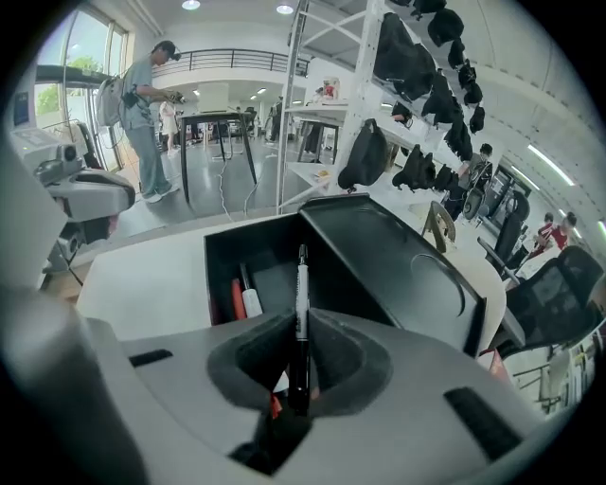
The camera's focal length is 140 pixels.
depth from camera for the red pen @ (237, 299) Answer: 5.3 inches.
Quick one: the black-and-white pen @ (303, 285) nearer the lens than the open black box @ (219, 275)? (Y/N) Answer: Y.
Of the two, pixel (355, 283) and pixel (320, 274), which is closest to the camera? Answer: Pixel (355, 283).
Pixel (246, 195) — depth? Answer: 50.9 inches.
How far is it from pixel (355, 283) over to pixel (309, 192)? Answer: 24.9 inches.
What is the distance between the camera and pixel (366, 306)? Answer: 4.3 inches.
